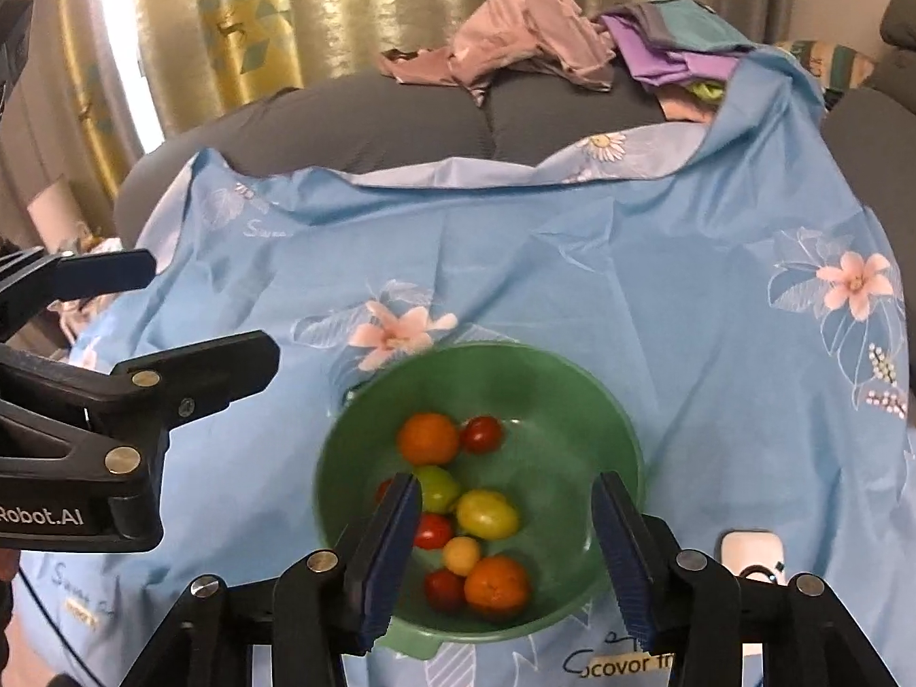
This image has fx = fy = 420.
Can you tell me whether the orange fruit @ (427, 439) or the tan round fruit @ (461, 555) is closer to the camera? tan round fruit
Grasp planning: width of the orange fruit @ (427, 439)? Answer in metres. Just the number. 0.047
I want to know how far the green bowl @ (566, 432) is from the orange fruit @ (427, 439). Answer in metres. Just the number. 0.104
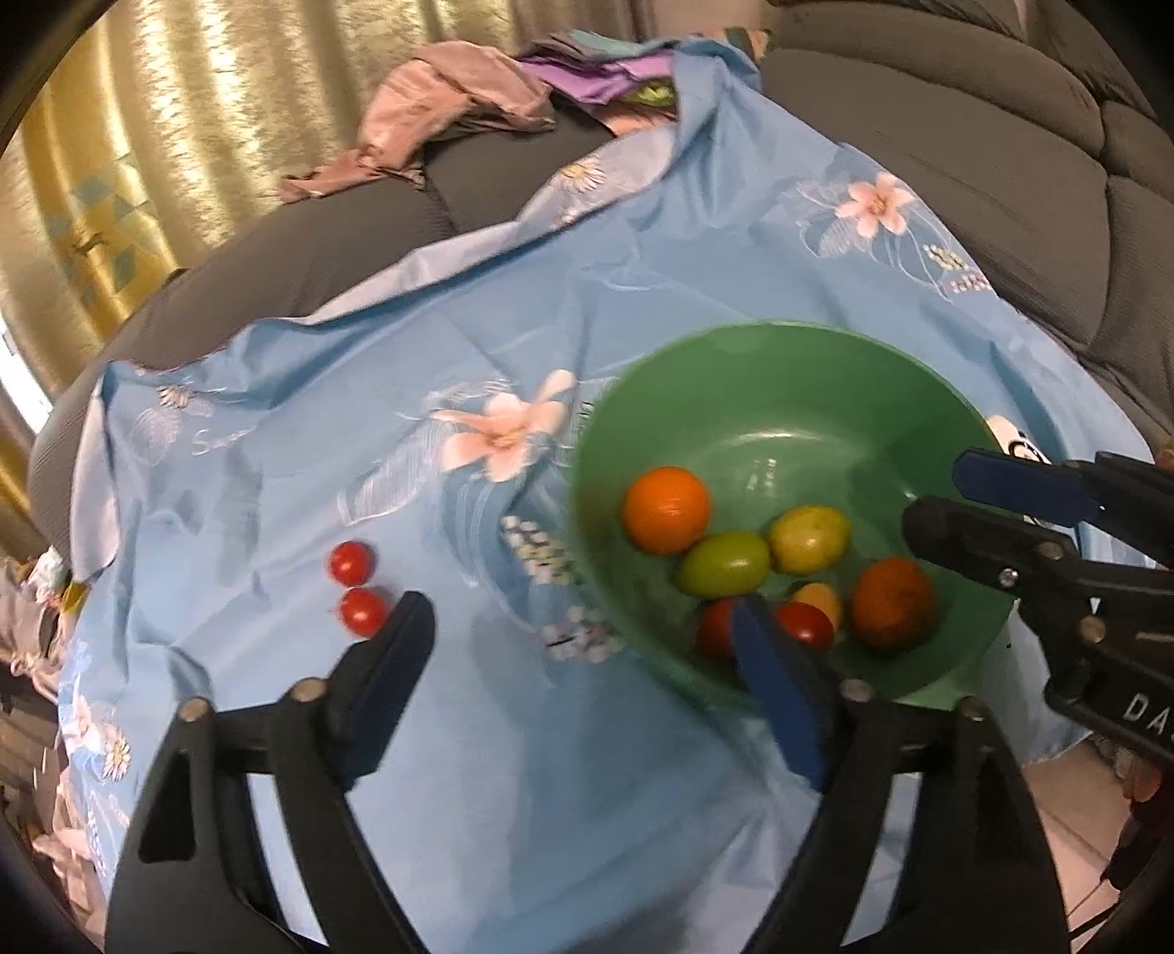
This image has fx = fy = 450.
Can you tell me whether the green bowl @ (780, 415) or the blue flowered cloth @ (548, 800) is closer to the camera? blue flowered cloth
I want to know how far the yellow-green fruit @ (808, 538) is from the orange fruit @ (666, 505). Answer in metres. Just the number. 0.070
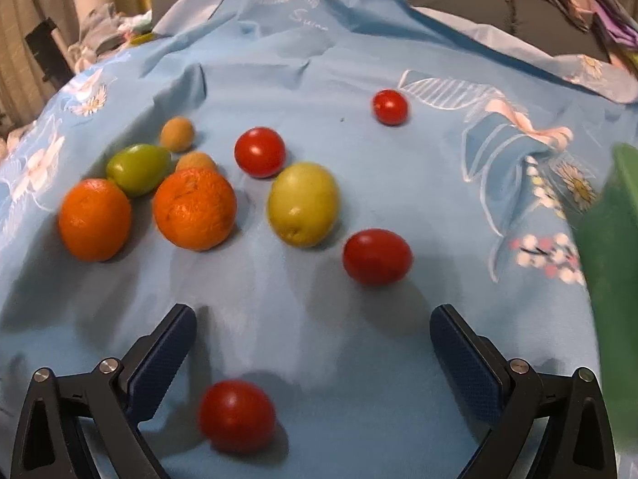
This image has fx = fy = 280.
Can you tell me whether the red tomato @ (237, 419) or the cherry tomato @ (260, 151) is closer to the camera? red tomato
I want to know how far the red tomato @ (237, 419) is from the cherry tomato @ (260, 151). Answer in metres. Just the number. 0.132
